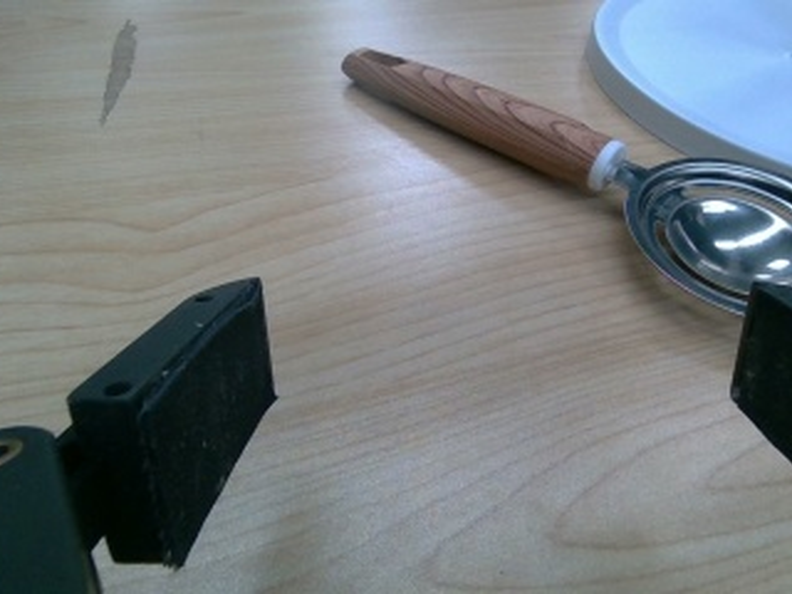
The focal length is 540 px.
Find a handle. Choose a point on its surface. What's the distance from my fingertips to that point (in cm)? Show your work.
Where the fingertips would meet: pixel (493, 332), depth ≈ 11.4 cm
Handle: pixel (548, 142), depth ≈ 17.9 cm
Ahead = object depth - fingertip depth = 17.9 - 11.4 = 6.5 cm
Right of the fingertips ≈ 2.4 cm
Down from the fingertips ≈ -5.9 cm
Total distance = √(ahead² + right² + down²) = √(6.5² + 2.4² + (-5.9)²) = 9.1 cm
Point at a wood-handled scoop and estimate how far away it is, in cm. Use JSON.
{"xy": [733, 228], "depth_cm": 16.4}
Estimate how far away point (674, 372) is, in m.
0.141
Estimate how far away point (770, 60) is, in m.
0.249
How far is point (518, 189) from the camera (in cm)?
18.8
